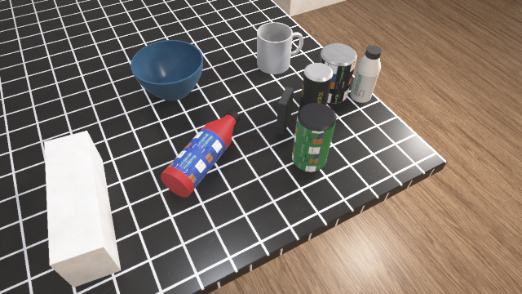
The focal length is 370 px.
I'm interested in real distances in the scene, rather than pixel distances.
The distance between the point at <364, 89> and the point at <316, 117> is 23 centimetres.
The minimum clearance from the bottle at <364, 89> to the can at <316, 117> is 17 centimetres.
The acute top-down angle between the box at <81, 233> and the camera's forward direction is 23 degrees.
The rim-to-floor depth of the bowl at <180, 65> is 8 centimetres.
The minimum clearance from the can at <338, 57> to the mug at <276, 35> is 9 centimetres.
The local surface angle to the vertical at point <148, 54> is 13 degrees.
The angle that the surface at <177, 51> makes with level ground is 72 degrees.
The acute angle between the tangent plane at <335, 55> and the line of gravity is 90 degrees.
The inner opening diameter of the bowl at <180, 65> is 14 centimetres.
